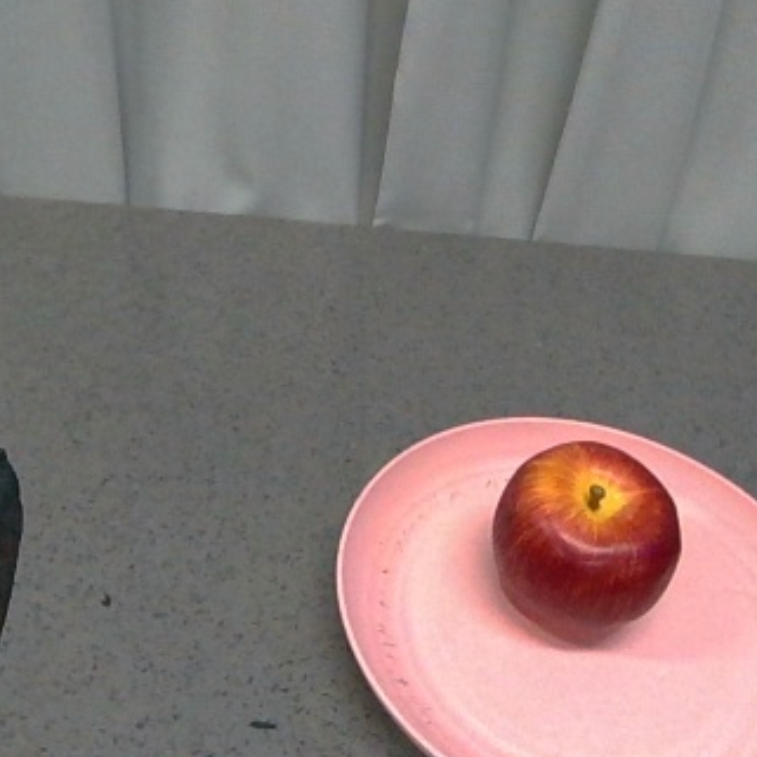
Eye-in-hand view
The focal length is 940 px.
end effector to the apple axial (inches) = 9
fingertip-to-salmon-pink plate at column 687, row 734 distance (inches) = 14
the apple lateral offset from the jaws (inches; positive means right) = 4
